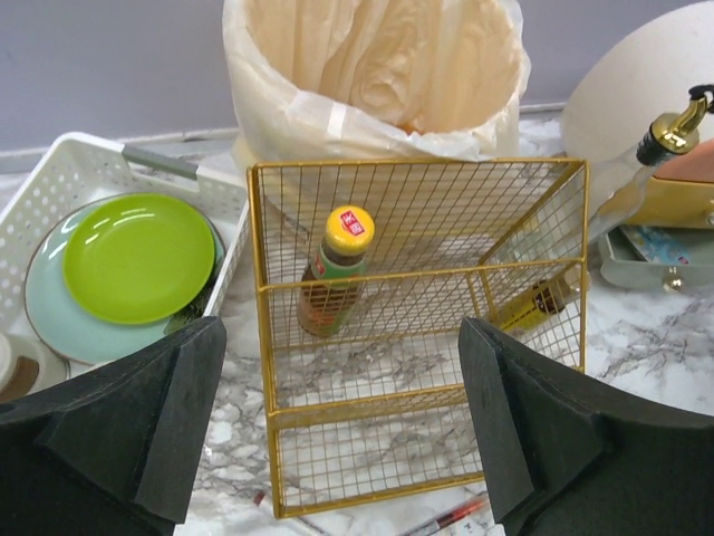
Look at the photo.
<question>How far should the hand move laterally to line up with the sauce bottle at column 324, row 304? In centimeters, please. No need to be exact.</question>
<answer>left 2</answer>
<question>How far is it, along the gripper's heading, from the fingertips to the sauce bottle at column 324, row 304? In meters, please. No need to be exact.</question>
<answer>0.13</answer>
